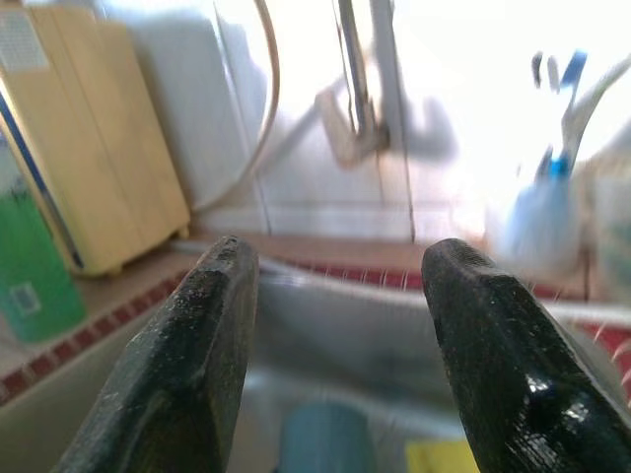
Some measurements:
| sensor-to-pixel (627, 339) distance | 23 centimetres |
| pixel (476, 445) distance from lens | 7 centimetres |
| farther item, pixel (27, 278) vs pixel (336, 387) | pixel (336, 387) |
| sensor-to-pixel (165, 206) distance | 50 centimetres |
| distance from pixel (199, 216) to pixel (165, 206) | 7 centimetres |
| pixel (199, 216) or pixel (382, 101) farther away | pixel (199, 216) |
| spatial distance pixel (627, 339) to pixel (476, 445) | 22 centimetres |
